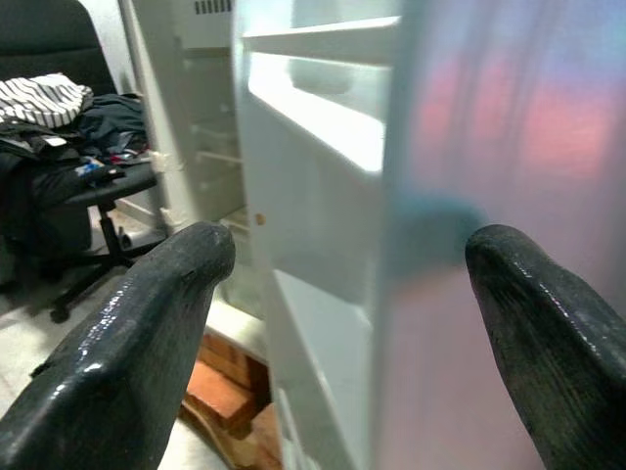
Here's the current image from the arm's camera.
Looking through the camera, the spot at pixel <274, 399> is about 25.2 inches away.
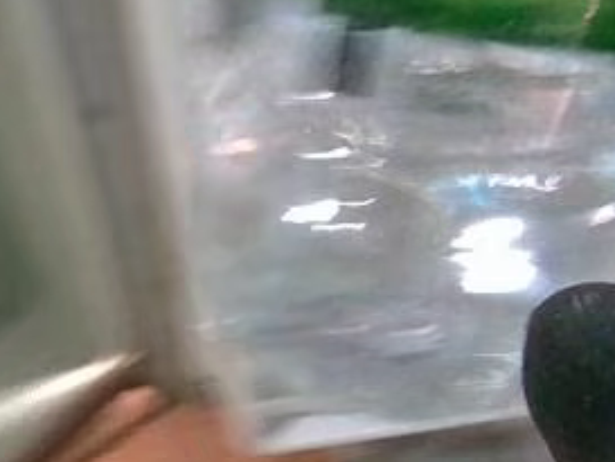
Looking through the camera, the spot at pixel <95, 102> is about 15.1 inches away.
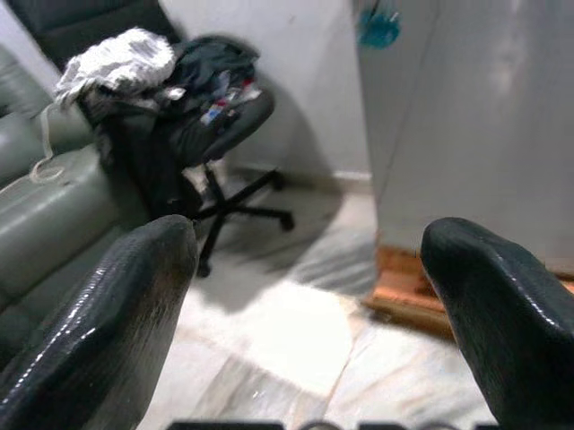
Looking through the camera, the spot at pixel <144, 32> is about 45.7 inches away.
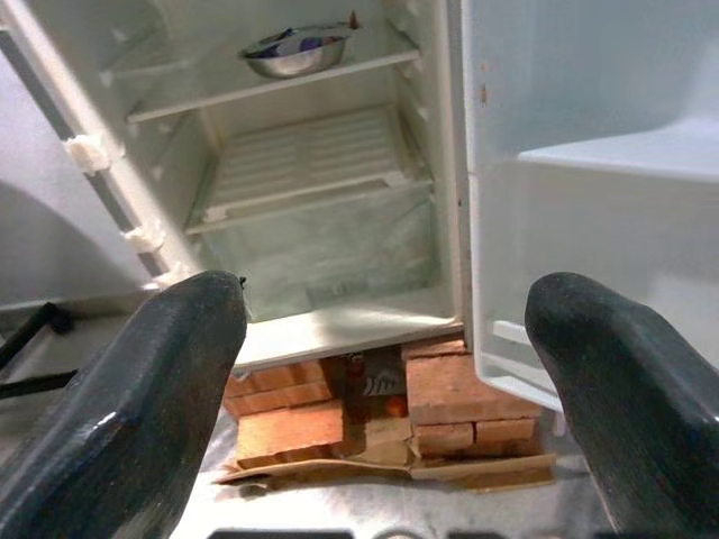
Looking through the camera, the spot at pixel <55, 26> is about 19.5 inches away.
